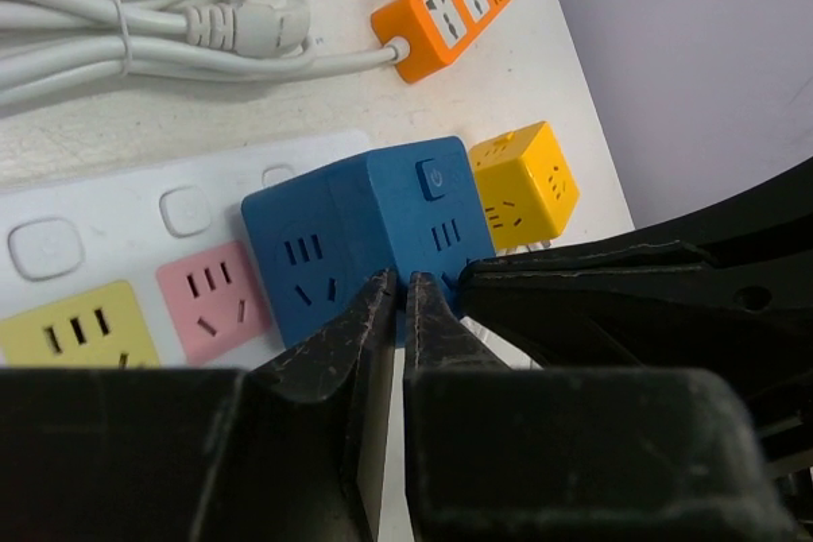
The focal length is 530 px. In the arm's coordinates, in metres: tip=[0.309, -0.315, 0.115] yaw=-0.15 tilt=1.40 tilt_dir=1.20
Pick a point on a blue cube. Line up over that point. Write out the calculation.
Blue cube: pixel (399, 208)
Going straight down, the gripper lands at: (300, 307)
Gap right in the image: about -0.001 m
Gap up in the image: about 0.023 m
Image right, in the arm's axes = (cos(yaw), sin(yaw)) = (cos(-0.15), sin(-0.15)) = (0.989, -0.149)
Image up, in the arm's axes = (-sin(yaw), cos(yaw)) = (0.149, 0.989)
Move = gap right * image right + gap up * image up = -0.001 * (0.989, -0.149) + 0.023 * (0.149, 0.989) = (0.002, 0.023) m
Target = tip + move = (0.309, -0.315) + (0.002, 0.023) = (0.311, -0.292) m
Length of the move = sqrt(0.002^2 + 0.023^2) = 0.023 m
Already lined up (within 0.02 m)? 0.023 >= 0.02, so no
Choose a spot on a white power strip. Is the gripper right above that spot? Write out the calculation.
White power strip: pixel (82, 235)
Going straight down, the gripper lands at: (300, 307)
Gap right in the image: about -0.062 m
Gap up in the image: about 0.012 m
Image right, in the arm's axes = (cos(yaw), sin(yaw)) = (cos(-0.15), sin(-0.15)) = (0.989, -0.149)
Image up, in the arm's axes = (-sin(yaw), cos(yaw)) = (0.149, 0.989)
Move = gap right * image right + gap up * image up = -0.062 * (0.989, -0.149) + 0.012 * (0.149, 0.989) = (-0.060, 0.021) m
Target = tip + move = (0.309, -0.315) + (-0.060, 0.021) = (0.249, -0.294) m
Length of the move = sqrt((-0.060)^2 + 0.021^2) = 0.064 m
Lined up (within 0.02 m)? 0.064 >= 0.02, so no
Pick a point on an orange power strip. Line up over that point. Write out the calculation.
Orange power strip: pixel (445, 12)
Going straight down, the gripper lands at: (300, 307)
Gap right in the image: about 0.096 m
Gap up in the image: about 0.210 m
Image right, in the arm's axes = (cos(yaw), sin(yaw)) = (cos(-0.15), sin(-0.15)) = (0.989, -0.149)
Image up, in the arm's axes = (-sin(yaw), cos(yaw)) = (0.149, 0.989)
Move = gap right * image right + gap up * image up = 0.096 * (0.989, -0.149) + 0.210 * (0.149, 0.989) = (0.126, 0.193) m
Target = tip + move = (0.309, -0.315) + (0.126, 0.193) = (0.435, -0.122) m
Length of the move = sqrt(0.126^2 + 0.193^2) = 0.230 m
Already lined up (within 0.02 m)? 0.230 >= 0.02, so no
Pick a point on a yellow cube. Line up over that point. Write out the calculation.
Yellow cube: pixel (526, 184)
Going straight down, the gripper lands at: (300, 307)
Gap right in the image: about 0.150 m
Gap up in the image: about 0.105 m
Image right, in the arm's axes = (cos(yaw), sin(yaw)) = (cos(-0.15), sin(-0.15)) = (0.989, -0.149)
Image up, in the arm's axes = (-sin(yaw), cos(yaw)) = (0.149, 0.989)
Move = gap right * image right + gap up * image up = 0.150 * (0.989, -0.149) + 0.105 * (0.149, 0.989) = (0.164, 0.081) m
Target = tip + move = (0.309, -0.315) + (0.164, 0.081) = (0.473, -0.234) m
Length of the move = sqrt(0.164^2 + 0.081^2) = 0.183 m
Already lined up (within 0.02 m)? 0.183 >= 0.02, so no
